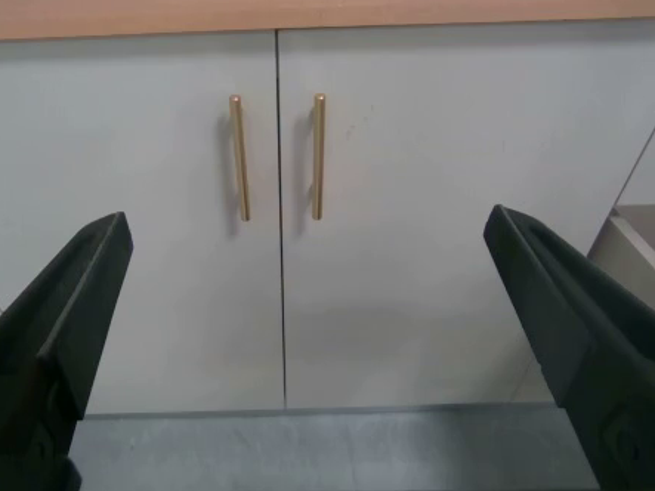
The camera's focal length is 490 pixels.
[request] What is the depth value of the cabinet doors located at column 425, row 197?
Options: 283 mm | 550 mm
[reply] 550 mm
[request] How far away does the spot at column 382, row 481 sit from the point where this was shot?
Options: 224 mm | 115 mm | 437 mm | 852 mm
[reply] 852 mm
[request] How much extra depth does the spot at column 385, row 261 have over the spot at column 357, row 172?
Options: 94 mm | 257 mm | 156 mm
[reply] 94 mm
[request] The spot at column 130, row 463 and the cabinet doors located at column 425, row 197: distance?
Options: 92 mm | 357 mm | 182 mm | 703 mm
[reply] 703 mm
